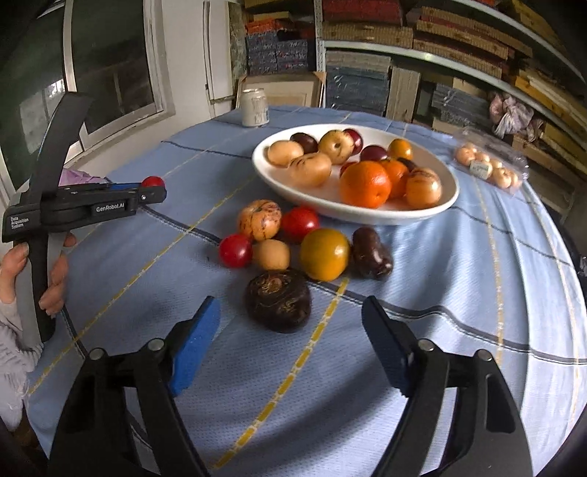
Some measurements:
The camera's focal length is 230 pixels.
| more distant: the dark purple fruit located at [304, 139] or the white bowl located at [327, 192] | The dark purple fruit |
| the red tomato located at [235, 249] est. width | 2.6 centimeters |
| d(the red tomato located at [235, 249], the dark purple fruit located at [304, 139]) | 18.7 centimeters |
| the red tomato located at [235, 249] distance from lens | 16.7 centimeters |
